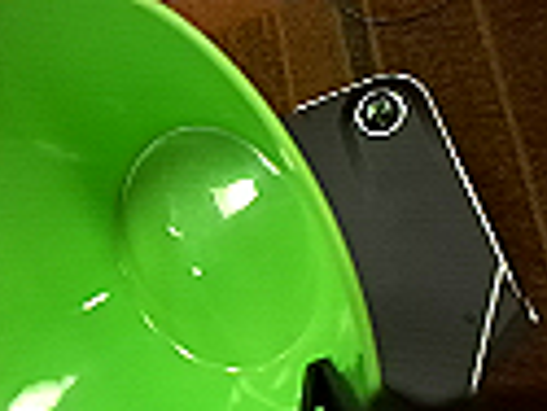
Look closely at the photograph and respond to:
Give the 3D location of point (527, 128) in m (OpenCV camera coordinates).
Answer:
(0.414, -0.125, 0.643)

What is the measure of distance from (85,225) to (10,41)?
0.262 feet

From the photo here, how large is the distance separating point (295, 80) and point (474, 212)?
0.480 metres

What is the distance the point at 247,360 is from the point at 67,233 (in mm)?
99

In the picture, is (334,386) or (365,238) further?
(365,238)

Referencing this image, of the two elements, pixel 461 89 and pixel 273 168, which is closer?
pixel 273 168

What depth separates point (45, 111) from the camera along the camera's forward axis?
169 millimetres

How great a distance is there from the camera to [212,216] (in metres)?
0.170

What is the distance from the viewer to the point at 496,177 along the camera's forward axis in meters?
0.650

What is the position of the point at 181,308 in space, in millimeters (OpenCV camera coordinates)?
(-41, 47, 179)

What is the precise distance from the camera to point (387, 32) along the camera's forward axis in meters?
0.742

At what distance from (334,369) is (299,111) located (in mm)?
484

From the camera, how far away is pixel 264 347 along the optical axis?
165 millimetres

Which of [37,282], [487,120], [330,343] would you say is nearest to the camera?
[330,343]

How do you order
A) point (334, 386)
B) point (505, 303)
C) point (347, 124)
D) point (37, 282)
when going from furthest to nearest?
point (347, 124)
point (505, 303)
point (37, 282)
point (334, 386)

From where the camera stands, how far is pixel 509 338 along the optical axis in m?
0.429

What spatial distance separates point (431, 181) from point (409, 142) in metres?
0.055

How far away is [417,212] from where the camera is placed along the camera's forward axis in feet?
1.528

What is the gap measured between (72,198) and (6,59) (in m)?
0.062

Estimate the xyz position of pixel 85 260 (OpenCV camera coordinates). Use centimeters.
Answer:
(-8.7, 2.5, 18.3)

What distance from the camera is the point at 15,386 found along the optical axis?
0.547ft

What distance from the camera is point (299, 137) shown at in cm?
54.9
